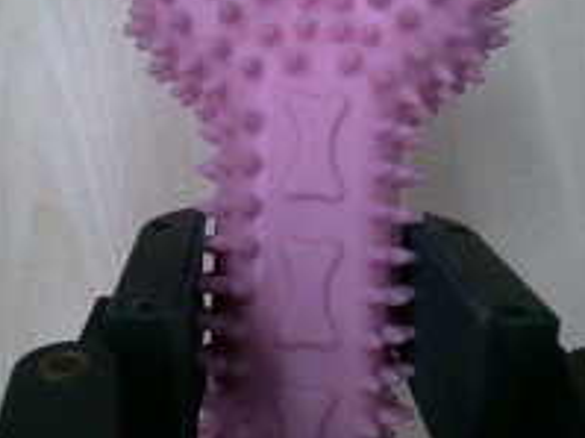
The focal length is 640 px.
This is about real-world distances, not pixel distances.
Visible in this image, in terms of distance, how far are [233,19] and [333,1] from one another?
0.041 feet

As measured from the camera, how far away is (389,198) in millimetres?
81

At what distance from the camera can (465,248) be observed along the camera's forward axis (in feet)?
0.279

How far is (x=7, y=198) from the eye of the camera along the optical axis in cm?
14.8

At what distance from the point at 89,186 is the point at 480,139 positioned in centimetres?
9.0

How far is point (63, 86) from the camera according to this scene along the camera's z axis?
15.0 cm

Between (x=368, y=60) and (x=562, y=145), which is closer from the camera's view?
(x=368, y=60)

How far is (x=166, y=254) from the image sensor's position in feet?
0.269

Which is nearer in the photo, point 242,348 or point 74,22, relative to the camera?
point 242,348

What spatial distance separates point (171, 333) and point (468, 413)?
0.113 ft

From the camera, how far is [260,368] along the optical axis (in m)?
0.078

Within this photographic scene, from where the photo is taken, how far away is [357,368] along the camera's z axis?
0.253ft

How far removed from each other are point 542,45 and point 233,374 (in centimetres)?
10.8

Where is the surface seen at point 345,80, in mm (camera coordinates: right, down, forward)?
(6, -17, 79)

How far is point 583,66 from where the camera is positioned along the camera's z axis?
5.71 inches

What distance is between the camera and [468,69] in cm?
8.6

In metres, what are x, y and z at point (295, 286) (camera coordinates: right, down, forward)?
(0.000, 0.008, 0.077)

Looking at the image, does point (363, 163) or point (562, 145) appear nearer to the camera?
point (363, 163)

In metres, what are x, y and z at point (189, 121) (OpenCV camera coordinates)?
(-0.024, -0.023, 0.148)

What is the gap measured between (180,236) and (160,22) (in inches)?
1.13
